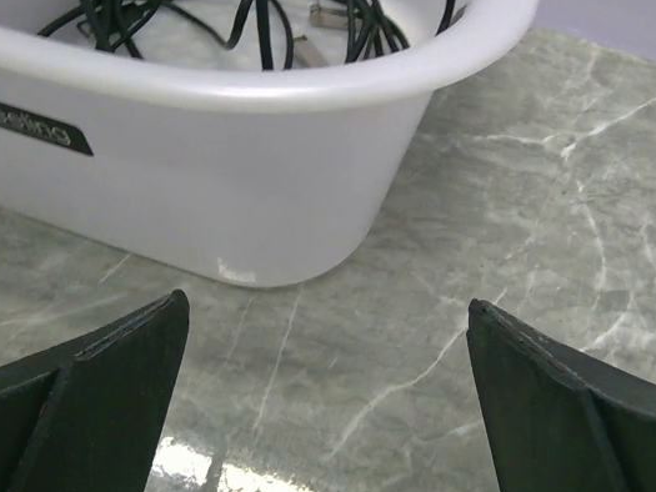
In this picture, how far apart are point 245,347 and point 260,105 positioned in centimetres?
14.5

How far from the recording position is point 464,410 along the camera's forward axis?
226mm

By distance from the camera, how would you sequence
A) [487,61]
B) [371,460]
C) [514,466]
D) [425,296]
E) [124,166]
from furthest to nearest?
[425,296]
[371,460]
[124,166]
[487,61]
[514,466]

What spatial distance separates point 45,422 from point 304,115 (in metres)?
0.091

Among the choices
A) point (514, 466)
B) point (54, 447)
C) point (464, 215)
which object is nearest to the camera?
point (54, 447)

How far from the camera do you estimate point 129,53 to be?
12.75 inches

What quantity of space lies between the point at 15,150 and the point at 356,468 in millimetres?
186

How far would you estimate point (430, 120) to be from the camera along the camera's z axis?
13.26 inches

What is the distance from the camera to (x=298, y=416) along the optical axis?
0.713 ft

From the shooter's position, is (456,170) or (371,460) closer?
(371,460)

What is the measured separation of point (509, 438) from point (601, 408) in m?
0.045

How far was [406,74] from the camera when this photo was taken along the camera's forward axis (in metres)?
0.121

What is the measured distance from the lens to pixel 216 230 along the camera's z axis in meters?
0.198

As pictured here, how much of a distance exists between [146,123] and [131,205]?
0.198 ft

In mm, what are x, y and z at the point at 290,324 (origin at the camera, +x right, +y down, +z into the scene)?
(-18, 38, 242)

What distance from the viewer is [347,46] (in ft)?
1.107

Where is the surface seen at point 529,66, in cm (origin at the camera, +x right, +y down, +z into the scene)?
(16.2, -14.4, 38.6)

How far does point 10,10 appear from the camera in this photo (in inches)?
11.40

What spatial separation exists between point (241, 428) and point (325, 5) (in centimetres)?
32.4

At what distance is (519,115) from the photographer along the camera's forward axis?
351 millimetres

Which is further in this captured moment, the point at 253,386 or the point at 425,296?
the point at 425,296

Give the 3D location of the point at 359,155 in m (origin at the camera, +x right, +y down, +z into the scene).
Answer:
(0.010, -0.030, 0.161)

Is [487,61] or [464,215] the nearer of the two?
[487,61]
